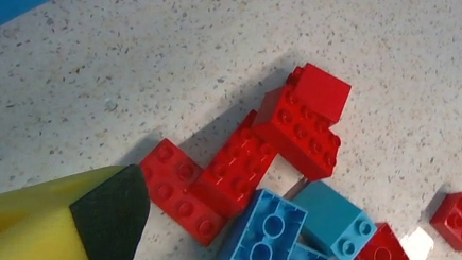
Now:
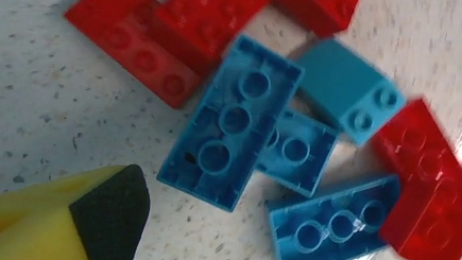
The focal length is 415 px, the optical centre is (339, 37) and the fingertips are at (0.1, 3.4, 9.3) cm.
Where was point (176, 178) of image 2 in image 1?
out of view
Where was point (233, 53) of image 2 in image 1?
[258, 203]
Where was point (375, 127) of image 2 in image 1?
[357, 251]
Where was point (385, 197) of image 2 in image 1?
out of view
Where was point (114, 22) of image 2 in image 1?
[161, 180]
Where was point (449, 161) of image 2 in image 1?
out of view
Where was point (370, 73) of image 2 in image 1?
[351, 209]
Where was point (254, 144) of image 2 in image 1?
out of view
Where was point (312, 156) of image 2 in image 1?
out of view
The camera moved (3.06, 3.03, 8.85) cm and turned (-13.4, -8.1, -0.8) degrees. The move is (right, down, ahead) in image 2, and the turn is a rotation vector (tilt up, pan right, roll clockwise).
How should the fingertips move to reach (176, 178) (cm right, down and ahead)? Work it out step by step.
In image 1: out of view, so can't triangulate
Depth ≈ 15.5 cm
Right of the camera = (x − centre x) × depth / focal length = (176 − 339) × 15.5 / 415 = -6.1 cm
Down from the camera = (y − centre y) × depth / focal length = (178 − 37) × 15.5 / 415 = 5.3 cm
Offset = (right, down, depth) − fingertips = (-6.1, 5.3, 15.5) − (0.1, 3.4, 9.3) = (-6.2, 1.9, 6.2) cm
Between the fingers? no
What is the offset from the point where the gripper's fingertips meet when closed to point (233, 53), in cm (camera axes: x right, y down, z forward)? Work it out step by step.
In image 1: (258, 203)
Lens distortion: small
Without the rotation = (258, 203) rotated by (13.4, 8.1, 0.8) degrees = (319, 96)
Disparity in x = 319 − 233 = 86 px
Pixels from centre = 319 − 339 = -20 px
Depth = (focal length × move right − pixels from centre × move ahead) / disparity = (415 × 3.06 − (-20) × 8.85) / 86 = (1269.9 − (-177)) / 86 = 1446.9 / 86 = 16.8 cm
Right of the camera = (x − centre x) × depth / focal length = (233 − 339) × 16.8 / 415 = -4.3 cm
Down from the camera = (y − centre y) × depth / focal length = (53 − 37) × 16.8 / 415 = 0.6 cm
Offset = (right, down, depth) − fingertips = (-4.3, 0.6, 16.8) − (0.1, 3.4, 9.3) = (-4.4, -2.8, 7.5) cm
Between the fingers? no
